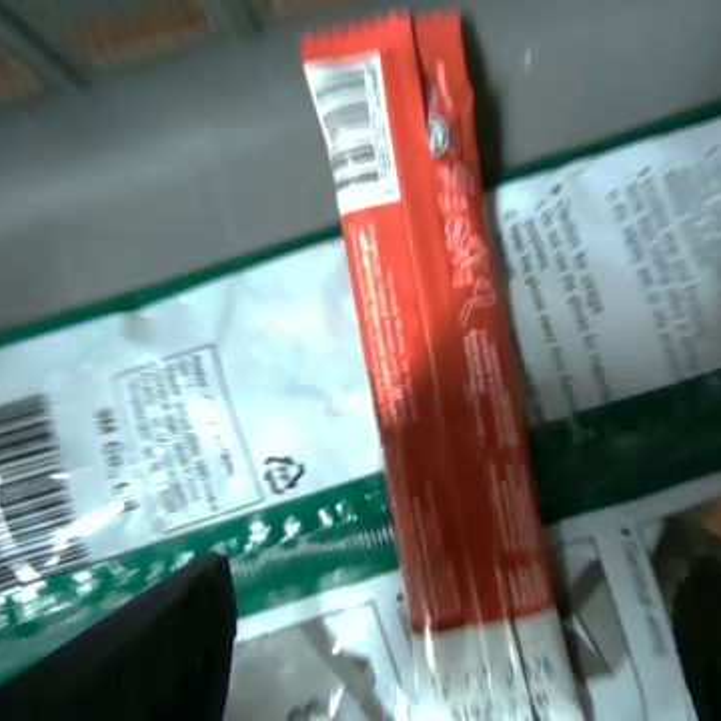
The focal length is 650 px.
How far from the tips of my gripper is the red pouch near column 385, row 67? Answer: Roughly 99 mm.
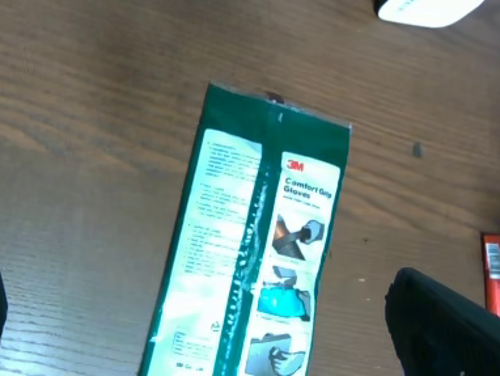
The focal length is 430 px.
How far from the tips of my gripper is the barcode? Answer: Roughly 438 mm.
